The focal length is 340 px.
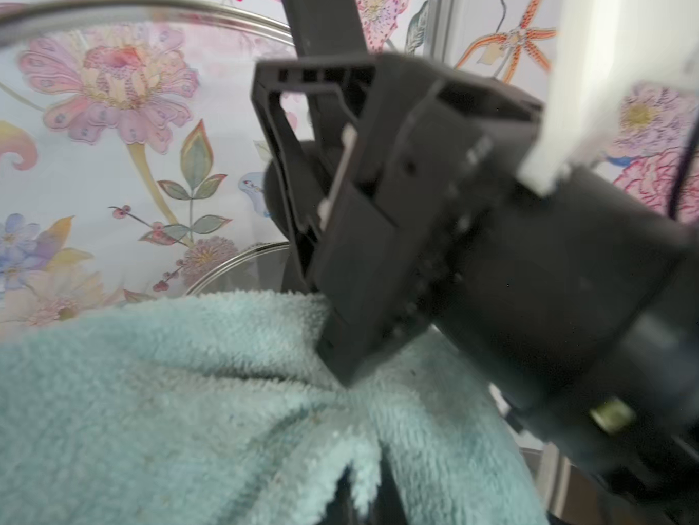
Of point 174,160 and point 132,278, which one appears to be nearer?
point 174,160

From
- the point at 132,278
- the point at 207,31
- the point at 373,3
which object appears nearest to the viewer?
the point at 207,31

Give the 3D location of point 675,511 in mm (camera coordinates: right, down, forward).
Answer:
(62, 44, 63)

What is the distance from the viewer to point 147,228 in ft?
1.475

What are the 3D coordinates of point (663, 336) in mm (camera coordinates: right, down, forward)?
(58, 13, 61)

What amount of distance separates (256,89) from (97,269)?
412 millimetres

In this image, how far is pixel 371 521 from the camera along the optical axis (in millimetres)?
67

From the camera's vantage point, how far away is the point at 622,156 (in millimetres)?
482

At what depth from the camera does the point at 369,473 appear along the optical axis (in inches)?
3.02

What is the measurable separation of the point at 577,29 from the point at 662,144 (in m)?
0.551

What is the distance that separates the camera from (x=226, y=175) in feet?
1.610

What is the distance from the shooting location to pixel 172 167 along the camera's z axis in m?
0.437

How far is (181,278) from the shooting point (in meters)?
0.517

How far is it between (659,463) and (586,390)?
1.8 centimetres

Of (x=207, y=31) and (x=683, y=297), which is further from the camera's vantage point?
(x=207, y=31)

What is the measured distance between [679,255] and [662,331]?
14 millimetres

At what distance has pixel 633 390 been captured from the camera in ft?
0.209

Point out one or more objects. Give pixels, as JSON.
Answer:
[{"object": "pale mint-green terry cloth", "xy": [141, 417]}]
